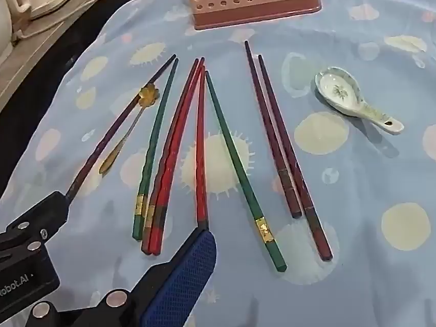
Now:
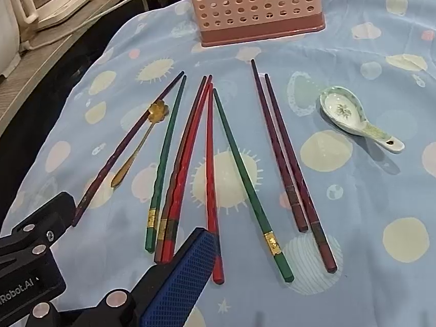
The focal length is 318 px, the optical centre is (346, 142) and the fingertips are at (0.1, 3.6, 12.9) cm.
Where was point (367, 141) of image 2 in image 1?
[364, 122]
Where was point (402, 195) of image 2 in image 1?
[402, 179]
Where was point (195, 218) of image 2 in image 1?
[184, 204]
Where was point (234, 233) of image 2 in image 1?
[224, 219]
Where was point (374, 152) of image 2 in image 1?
[372, 134]
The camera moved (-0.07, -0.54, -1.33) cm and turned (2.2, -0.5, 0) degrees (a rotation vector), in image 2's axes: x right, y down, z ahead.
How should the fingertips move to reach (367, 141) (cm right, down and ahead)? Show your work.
In image 1: (364, 122)
Lens distortion: small
Corrected for the turn = (364, 122) rotated by (-2.2, 0.5, 0) degrees = (367, 134)
Shift in y = 134 - 141 = -7 px, too small to triangulate
Depth: about 29.0 cm
Right of the camera = (x - centre x) * depth / focal length = (367 - 346) * 29.0 / 318 = 1.9 cm
Down from the camera = (y - centre y) * depth / focal length = (141 - 142) * 29.0 / 318 = -0.1 cm
From the fingertips = (right, down, depth) - fingertips = (1.9, -0.1, 29.0) - (0.1, 3.6, 12.9) = (1.8, -3.7, 16.1) cm
Between the fingers? no
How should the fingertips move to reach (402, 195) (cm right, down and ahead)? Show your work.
In image 1: (402, 179)
Lens distortion: small
Corrected for the turn = (402, 179) rotated by (-2.2, 0.5, 0) degrees = (405, 192)
Shift in x = 405 - 402 = 3 px, too small to triangulate
Depth: about 24.8 cm
Right of the camera = (x - centre x) * depth / focal length = (402 - 346) * 24.8 / 318 = 4.4 cm
Down from the camera = (y - centre y) * depth / focal length = (195 - 142) * 24.8 / 318 = 4.1 cm
From the fingertips = (right, down, depth) - fingertips = (4.4, 4.1, 24.8) - (0.1, 3.6, 12.9) = (4.3, 0.5, 11.9) cm
Between the fingers? no
